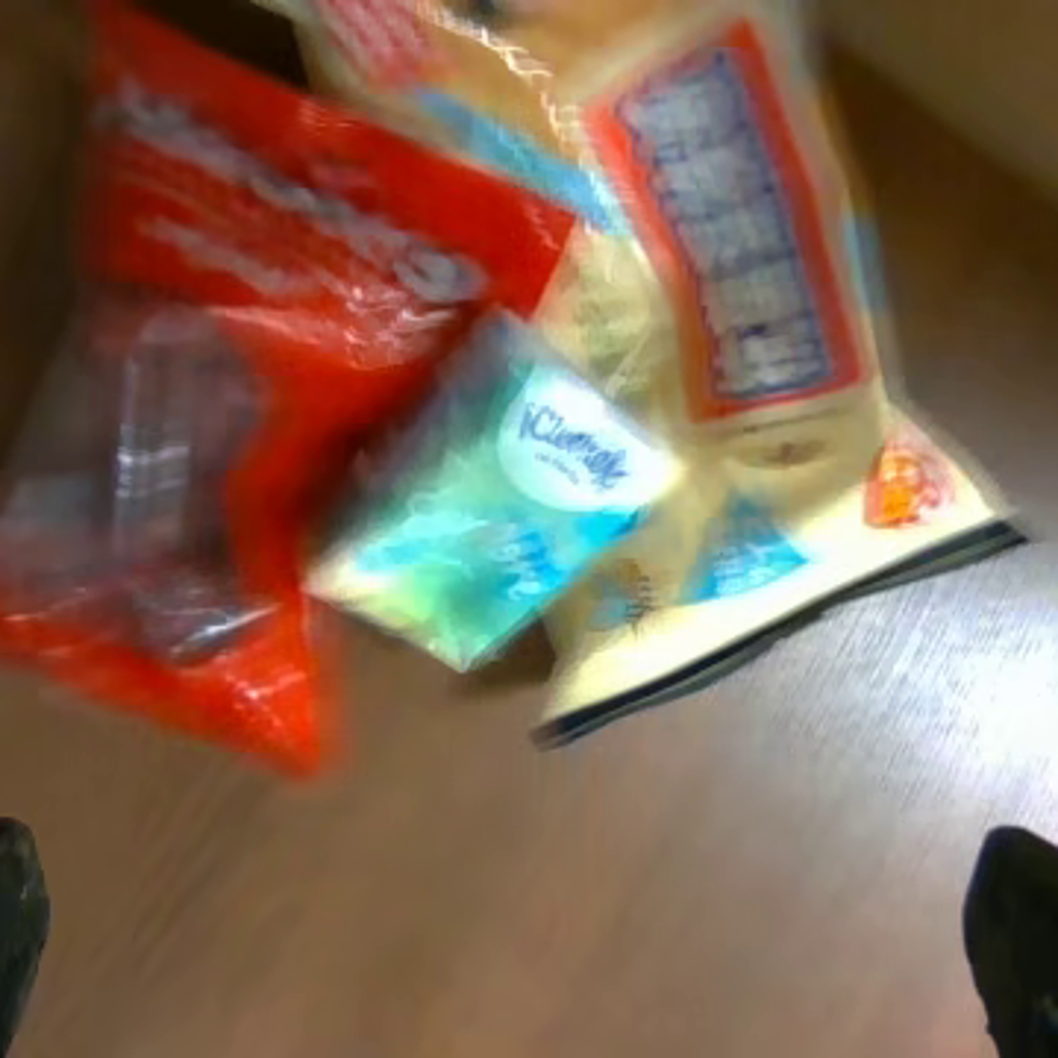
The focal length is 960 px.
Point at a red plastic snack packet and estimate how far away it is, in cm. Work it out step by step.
Location: (304, 248)
Edge pixels: (79, 688), (337, 108)
Size in pixels = sqrt((337 - 79)^2 + (688 - 108)^2) = 635 px
Real size: about 13.0 cm
Distance = focal length * real size / size in pixels = 960 * 13.0 / 635 = 19.7 cm
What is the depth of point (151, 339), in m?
0.181
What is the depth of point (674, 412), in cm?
22.6
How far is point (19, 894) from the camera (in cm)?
9.2
